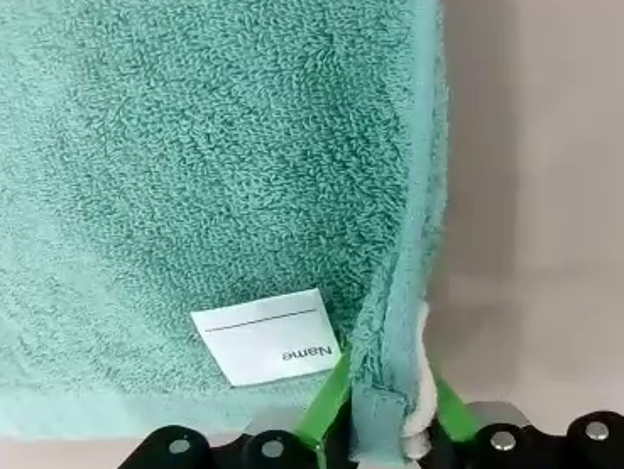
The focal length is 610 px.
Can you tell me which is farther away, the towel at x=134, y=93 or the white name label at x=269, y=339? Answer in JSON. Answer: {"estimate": "white name label"}
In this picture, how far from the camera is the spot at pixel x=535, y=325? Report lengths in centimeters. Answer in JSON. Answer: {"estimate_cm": 14.6}
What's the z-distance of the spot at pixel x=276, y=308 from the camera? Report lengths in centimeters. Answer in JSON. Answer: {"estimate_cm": 14.7}
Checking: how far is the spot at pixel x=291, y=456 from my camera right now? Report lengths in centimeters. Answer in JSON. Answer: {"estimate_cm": 10.3}
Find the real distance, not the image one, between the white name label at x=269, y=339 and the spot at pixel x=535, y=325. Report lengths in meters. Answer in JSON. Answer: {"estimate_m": 0.066}
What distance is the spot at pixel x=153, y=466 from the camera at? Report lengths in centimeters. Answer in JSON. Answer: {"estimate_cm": 10.3}
